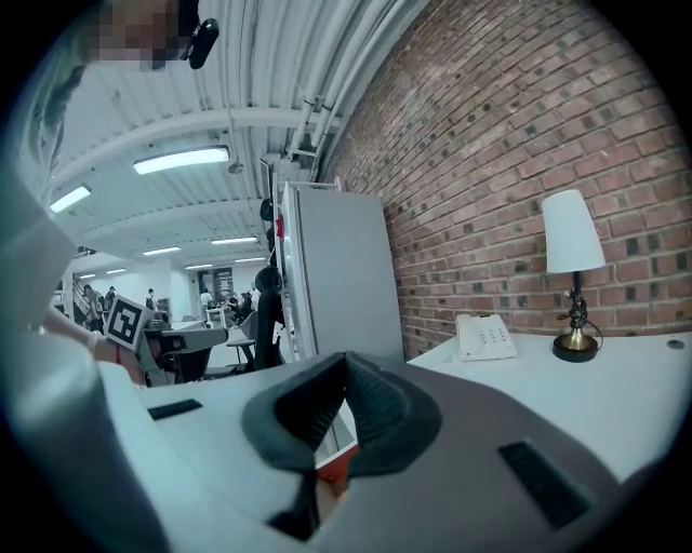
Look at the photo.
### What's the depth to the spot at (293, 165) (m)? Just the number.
1.776

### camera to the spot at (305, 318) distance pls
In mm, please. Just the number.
673

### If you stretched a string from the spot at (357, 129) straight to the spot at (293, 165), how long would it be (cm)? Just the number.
100.6

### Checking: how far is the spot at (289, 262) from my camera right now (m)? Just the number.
0.811

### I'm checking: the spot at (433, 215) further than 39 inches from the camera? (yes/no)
No

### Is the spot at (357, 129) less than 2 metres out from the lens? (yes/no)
Yes

